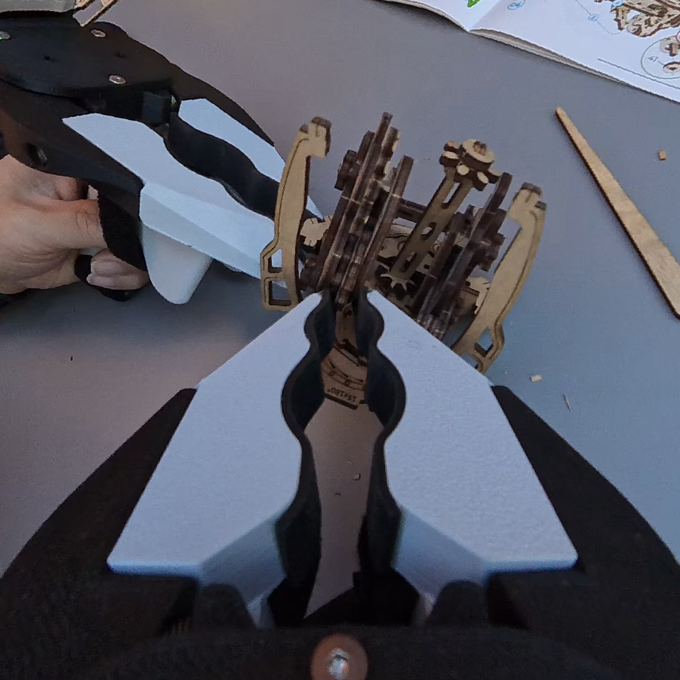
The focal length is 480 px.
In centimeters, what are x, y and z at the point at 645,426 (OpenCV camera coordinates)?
(9.2, 2.6, 14.0)

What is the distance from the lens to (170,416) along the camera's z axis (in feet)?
0.29

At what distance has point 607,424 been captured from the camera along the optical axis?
0.14m

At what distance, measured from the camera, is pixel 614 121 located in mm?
186

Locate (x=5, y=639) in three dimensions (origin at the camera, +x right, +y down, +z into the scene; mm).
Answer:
(-39, 35, 57)

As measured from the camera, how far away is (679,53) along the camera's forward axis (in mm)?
184

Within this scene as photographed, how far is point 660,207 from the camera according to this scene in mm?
164

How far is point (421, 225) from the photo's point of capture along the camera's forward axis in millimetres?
136

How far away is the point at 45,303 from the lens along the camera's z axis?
0.966 feet

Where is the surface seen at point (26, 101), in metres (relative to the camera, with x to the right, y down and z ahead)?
(-0.107, -0.082, 0.164)

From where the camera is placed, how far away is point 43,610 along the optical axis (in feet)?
0.20

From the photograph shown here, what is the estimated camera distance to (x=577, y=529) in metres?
0.07
